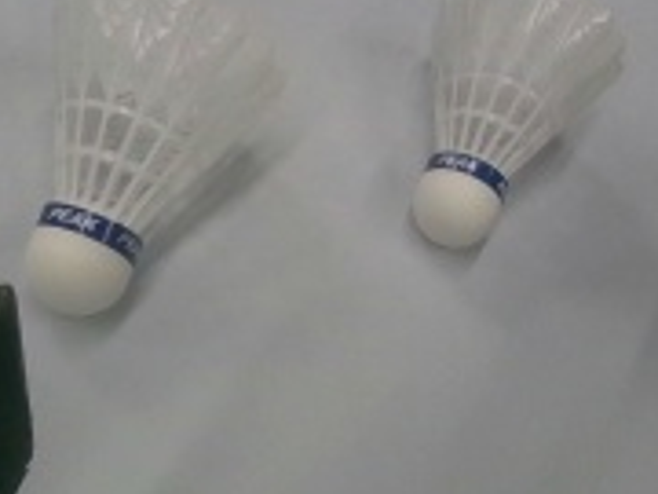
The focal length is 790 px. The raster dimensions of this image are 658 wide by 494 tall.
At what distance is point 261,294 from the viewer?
21.9 cm

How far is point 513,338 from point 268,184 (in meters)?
0.087

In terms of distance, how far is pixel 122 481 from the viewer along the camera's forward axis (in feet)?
0.598

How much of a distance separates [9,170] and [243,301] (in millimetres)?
73

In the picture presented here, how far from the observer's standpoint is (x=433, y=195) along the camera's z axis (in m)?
0.235

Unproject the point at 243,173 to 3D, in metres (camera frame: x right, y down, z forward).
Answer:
(-0.026, -0.022, 0.238)

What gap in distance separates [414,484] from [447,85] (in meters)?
0.120

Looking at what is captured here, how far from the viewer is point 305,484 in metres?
0.196

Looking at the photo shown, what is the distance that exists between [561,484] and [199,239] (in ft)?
0.401

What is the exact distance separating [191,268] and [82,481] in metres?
0.064

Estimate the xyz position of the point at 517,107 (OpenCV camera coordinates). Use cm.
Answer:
(5.6, -4.1, 23.9)

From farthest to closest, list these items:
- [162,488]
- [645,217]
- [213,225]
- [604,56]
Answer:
[645,217]
[604,56]
[213,225]
[162,488]

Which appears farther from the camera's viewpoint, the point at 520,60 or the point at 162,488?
the point at 520,60

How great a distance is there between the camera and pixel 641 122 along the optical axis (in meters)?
0.313

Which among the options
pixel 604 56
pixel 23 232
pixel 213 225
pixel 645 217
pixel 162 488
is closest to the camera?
pixel 162 488

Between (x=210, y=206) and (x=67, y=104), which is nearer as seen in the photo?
(x=67, y=104)

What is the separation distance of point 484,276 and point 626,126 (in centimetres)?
10.5

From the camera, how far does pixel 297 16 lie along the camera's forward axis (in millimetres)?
280

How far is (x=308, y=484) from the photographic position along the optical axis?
197 millimetres

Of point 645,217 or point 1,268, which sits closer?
point 1,268

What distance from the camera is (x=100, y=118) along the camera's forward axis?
0.187m

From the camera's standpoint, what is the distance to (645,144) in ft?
1.009

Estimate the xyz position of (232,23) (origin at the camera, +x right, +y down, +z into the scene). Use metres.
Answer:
(-0.024, -0.054, 0.193)
